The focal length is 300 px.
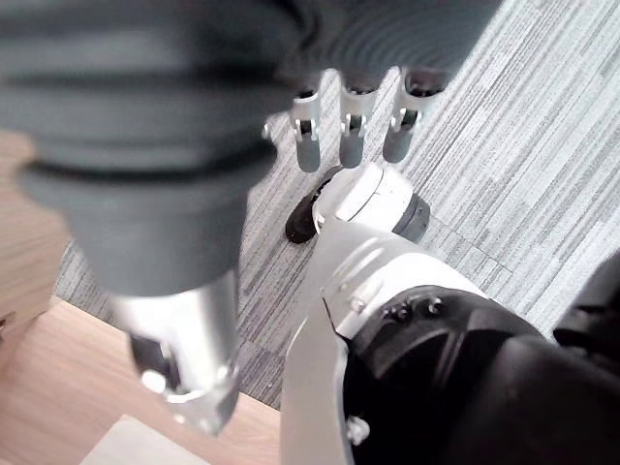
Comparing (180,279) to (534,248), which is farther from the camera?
(534,248)

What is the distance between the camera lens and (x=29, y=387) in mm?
544

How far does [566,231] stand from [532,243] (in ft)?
0.287

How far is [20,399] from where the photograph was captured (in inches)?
21.40

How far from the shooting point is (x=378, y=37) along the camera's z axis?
68mm

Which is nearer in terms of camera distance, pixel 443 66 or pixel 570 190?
pixel 443 66

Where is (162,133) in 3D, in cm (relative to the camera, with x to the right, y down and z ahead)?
(-2.2, -1.9, 5.1)

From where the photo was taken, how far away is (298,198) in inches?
22.59

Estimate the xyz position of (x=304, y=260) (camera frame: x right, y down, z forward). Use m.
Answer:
(0.018, 0.024, 0.595)

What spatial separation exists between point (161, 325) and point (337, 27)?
0.076m

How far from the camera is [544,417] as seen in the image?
0.231ft

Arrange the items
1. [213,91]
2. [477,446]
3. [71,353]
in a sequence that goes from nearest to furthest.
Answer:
[213,91] → [477,446] → [71,353]

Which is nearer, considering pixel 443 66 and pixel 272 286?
pixel 443 66

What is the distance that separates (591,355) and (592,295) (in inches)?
0.64

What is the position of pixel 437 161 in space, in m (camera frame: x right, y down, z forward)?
(0.278, -0.169, 0.601)

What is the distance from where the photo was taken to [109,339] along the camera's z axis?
558 millimetres

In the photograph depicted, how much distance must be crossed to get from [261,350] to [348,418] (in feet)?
1.755

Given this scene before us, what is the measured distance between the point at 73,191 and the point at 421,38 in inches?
3.15

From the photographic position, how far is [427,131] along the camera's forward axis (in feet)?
1.877

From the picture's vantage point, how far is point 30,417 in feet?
1.805

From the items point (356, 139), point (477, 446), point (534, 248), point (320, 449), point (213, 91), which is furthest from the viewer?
point (534, 248)

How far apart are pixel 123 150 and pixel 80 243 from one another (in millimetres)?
25

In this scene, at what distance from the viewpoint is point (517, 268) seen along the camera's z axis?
0.672 meters
